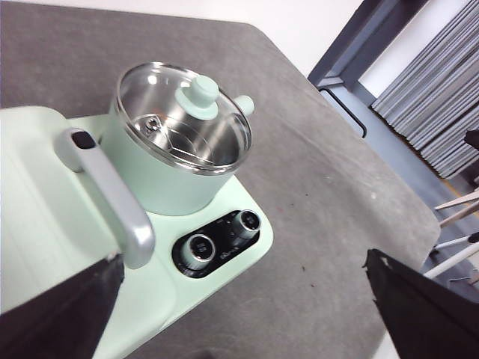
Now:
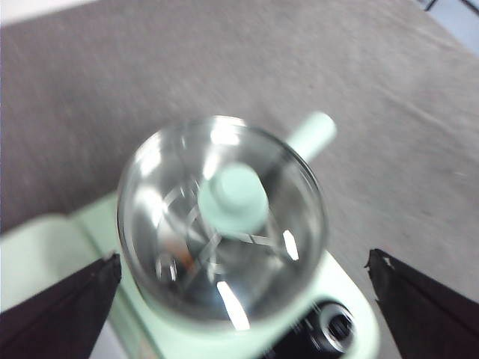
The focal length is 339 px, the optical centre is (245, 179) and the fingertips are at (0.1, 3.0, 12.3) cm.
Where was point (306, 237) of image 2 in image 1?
[235, 149]
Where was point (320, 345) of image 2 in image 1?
[235, 233]
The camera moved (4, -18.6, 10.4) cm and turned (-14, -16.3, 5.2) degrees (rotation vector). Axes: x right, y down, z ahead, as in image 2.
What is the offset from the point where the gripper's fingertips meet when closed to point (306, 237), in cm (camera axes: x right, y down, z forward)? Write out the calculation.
Match in image 1: (235, 149)
Lens distortion: small
Without the rotation = (235, 149) rotated by (14, 16.3, -5.2) degrees = (329, 55)
Disparity in y = 55 - 237 = -182 px
Pixels from centre = 55 - 179 = -124 px
Depth = (focal length * move down - pixels from centre * move ahead) / disparity = (339 * (-18.6) - (-124) * 10.4) / (-182) = (-6305.4 - (-1289.6)) / (-182) = -5015.8 / (-182) = 27.6 cm
Right of the camera = (x - centre x) * depth / focal length = (306 - 245) * 27.6 / 339 = 5.0 cm
Down from the camera = (y - centre y) * depth / focal length = (237 - 179) * 27.6 / 339 = 4.7 cm
From the fingertips = (right, down, depth) - fingertips = (5.0, 4.7, 27.6) - (0.1, 3.0, 12.3) = (4.9, 1.7, 15.3) cm
Is that point where the fingertips would close? no
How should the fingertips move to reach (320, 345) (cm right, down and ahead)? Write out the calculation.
Match in image 1: (235, 233)
Lens distortion: small
Without the rotation = (235, 233) rotated by (14, 16.3, -5.2) degrees = (335, 146)
Disparity in y = 146 - 345 = -199 px
Pixels from centre = 146 - 179 = -33 px
Depth = (focal length * move down - pixels from centre * move ahead) / disparity = (339 * (-18.6) - (-33) * 10.4) / (-199) = (-6305.4 - (-343.2)) / (-199) = -5962.2 / (-199) = 30.0 cm
Right of the camera = (x - centre x) * depth / focal length = (320 - 245) * 30.0 / 339 = 6.6 cm
Down from the camera = (y - centre y) * depth / focal length = (345 - 179) * 30.0 / 339 = 14.7 cm
From the fingertips = (right, down, depth) - fingertips = (6.6, 14.7, 30.0) - (0.1, 3.0, 12.3) = (6.5, 11.7, 17.7) cm
Is that point where the fingertips would close? no
